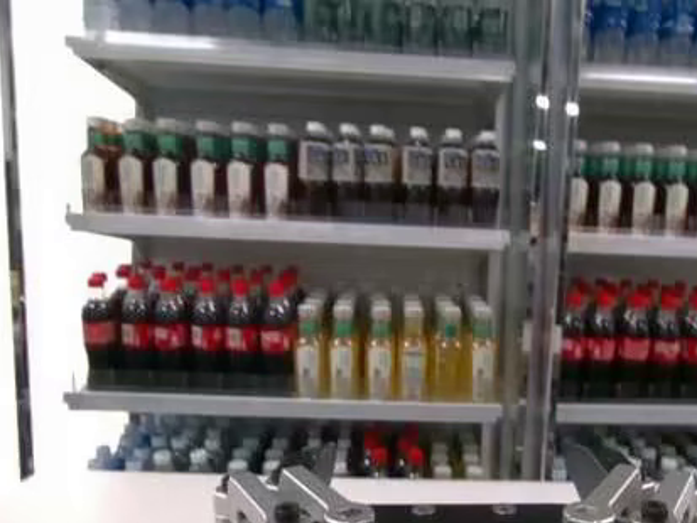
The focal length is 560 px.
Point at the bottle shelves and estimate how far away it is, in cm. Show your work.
Location: (453, 237)
Edges: (66, 222), (506, 241)
Apparent size = √((506 − 66)² + (241 − 222)²) = 440 px
Actual size ≈ 88.1 cm
Distance from the camera = focal length × actual size ÷ apparent size = 560 × 88.1 ÷ 440 = 112.1 cm
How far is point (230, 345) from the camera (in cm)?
112.2
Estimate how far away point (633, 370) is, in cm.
119.2
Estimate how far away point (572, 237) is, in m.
1.136
